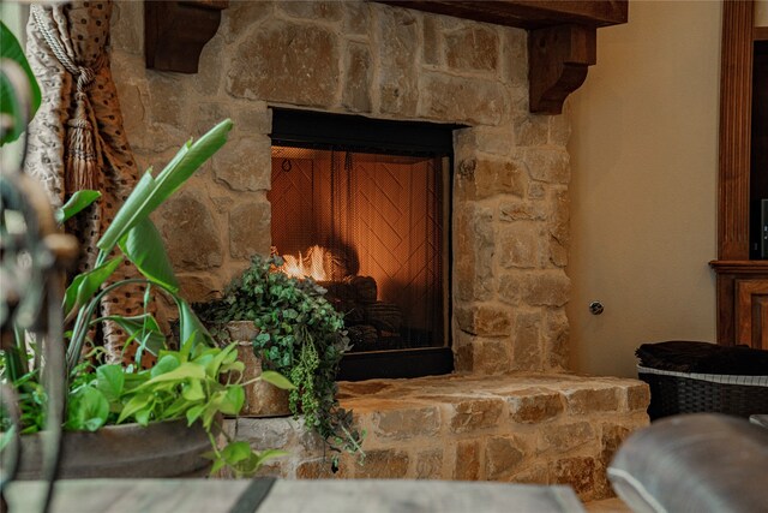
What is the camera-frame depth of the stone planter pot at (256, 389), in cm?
260.7
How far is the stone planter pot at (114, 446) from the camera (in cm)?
126.9
